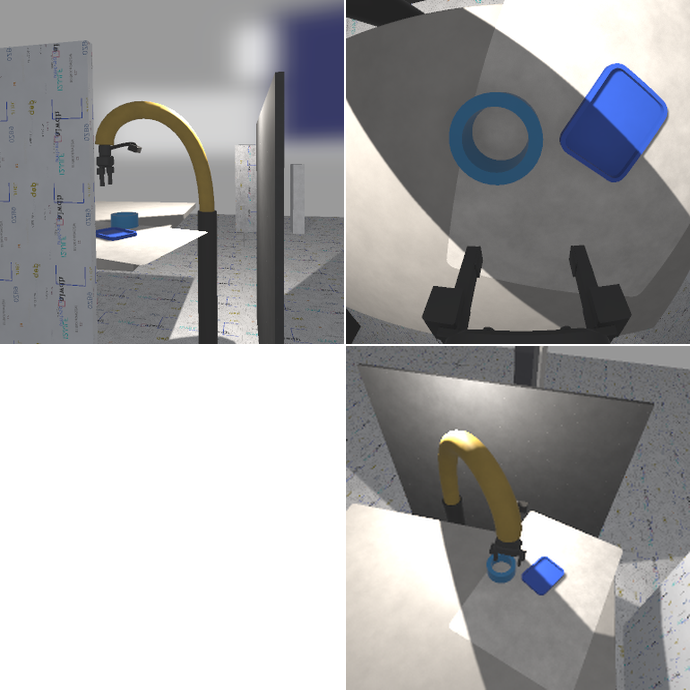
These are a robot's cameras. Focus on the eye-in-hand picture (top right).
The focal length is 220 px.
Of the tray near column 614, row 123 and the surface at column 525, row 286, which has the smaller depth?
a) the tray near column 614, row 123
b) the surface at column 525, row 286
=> a
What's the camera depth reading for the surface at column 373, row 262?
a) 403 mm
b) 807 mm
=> a
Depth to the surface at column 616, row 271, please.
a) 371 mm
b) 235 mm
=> a
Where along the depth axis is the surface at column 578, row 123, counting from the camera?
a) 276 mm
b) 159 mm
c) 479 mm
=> a
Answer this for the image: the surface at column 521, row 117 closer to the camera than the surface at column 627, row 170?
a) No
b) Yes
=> b
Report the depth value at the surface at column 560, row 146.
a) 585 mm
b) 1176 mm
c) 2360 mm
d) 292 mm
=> d
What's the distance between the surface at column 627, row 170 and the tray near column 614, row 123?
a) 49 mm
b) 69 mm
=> b
